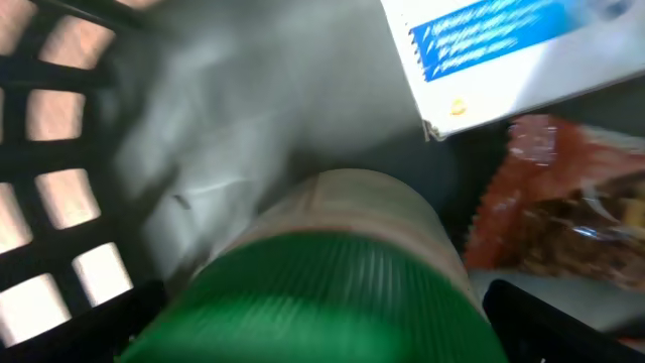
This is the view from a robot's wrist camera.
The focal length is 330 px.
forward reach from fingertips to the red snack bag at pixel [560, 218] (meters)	0.01
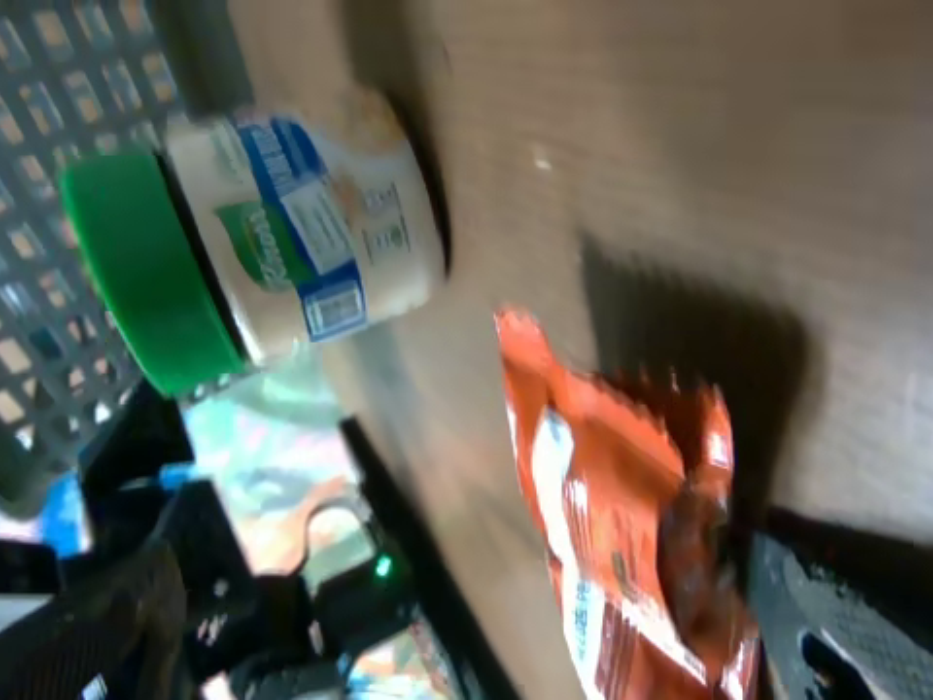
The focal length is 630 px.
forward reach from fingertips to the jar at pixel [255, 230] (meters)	0.08
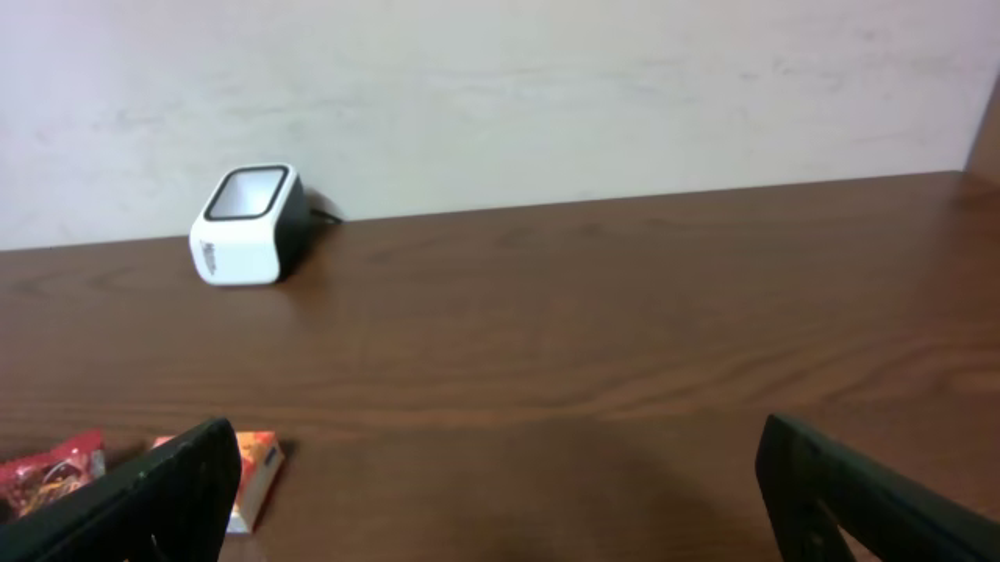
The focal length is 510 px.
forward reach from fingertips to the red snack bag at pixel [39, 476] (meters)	0.13
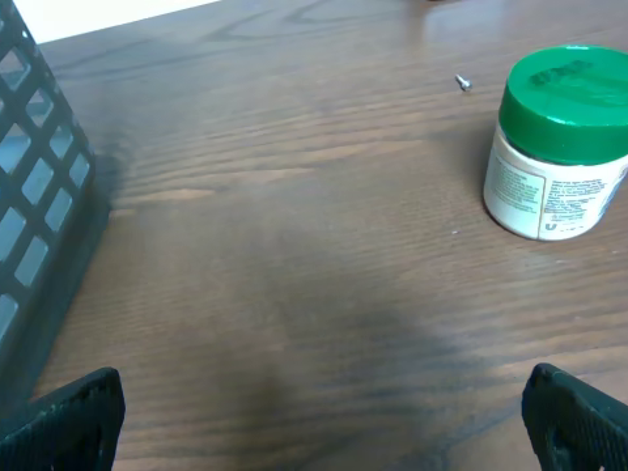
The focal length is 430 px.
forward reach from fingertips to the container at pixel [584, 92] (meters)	0.13
